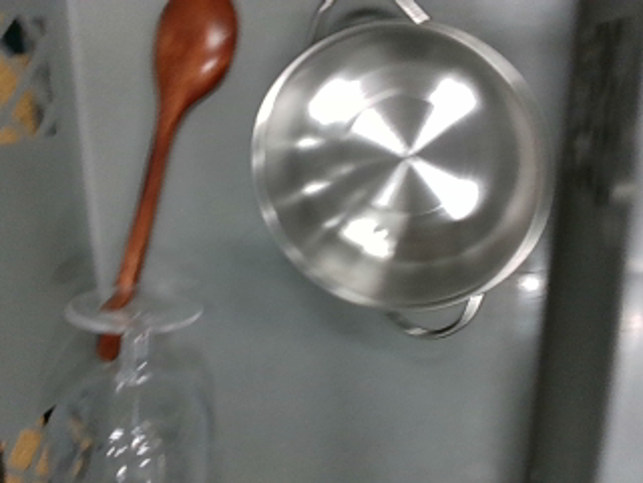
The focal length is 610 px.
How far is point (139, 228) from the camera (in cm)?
34.2
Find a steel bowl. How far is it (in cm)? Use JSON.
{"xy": [402, 166], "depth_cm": 30.0}
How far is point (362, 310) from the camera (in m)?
0.33
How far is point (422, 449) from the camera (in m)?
0.34
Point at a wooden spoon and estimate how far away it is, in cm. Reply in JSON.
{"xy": [197, 29], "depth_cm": 29.8}
